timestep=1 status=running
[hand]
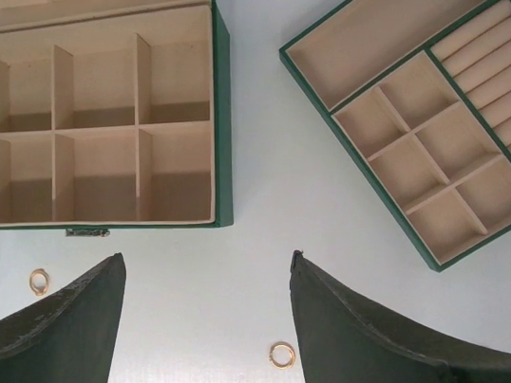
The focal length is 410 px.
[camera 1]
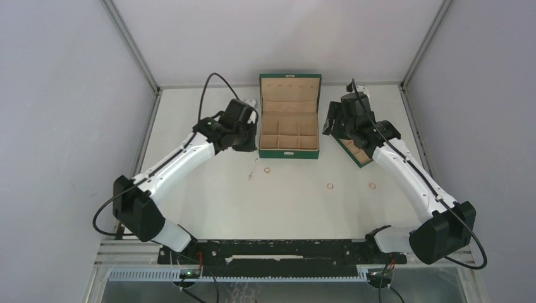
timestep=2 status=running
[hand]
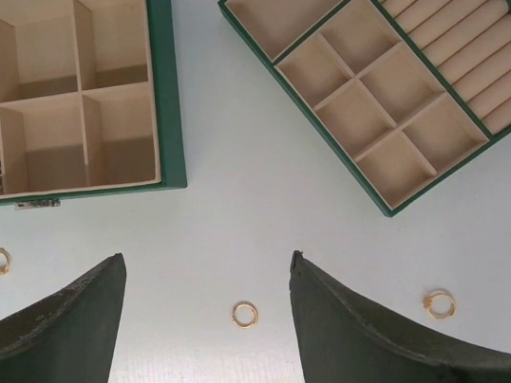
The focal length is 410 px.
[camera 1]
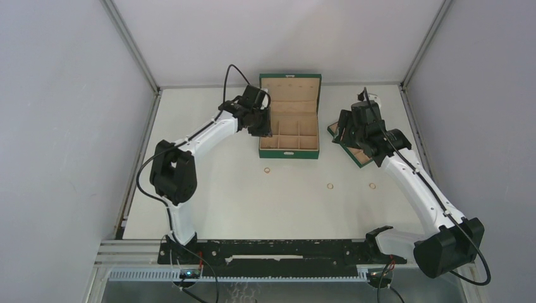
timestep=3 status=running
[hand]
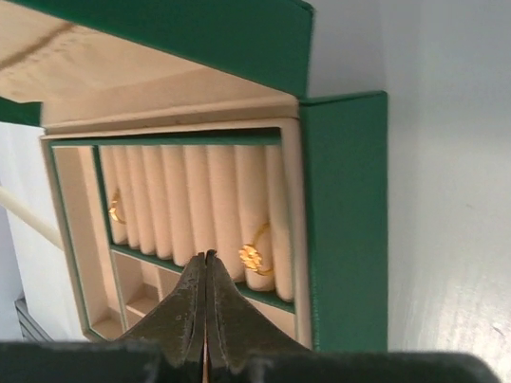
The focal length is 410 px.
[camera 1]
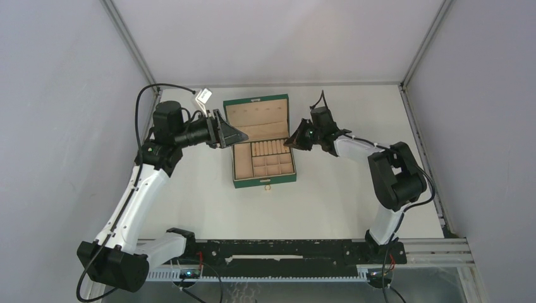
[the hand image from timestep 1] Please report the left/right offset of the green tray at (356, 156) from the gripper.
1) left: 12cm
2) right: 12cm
2
